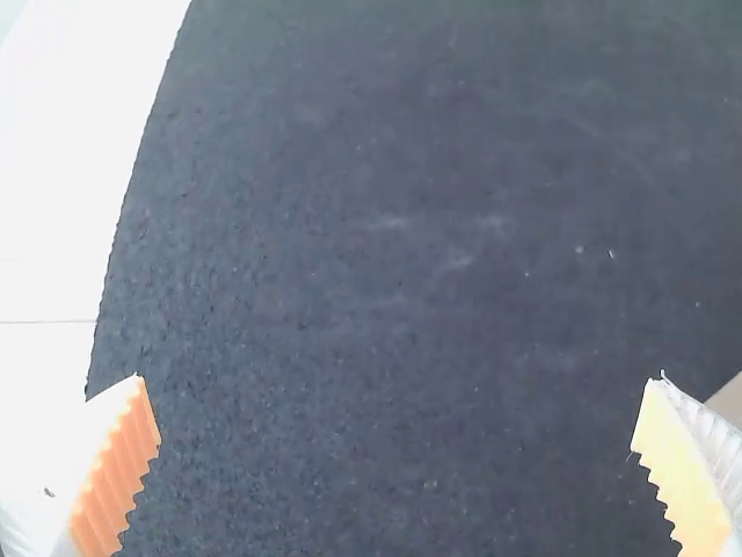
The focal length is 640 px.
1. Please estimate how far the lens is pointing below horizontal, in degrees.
~61 deg.
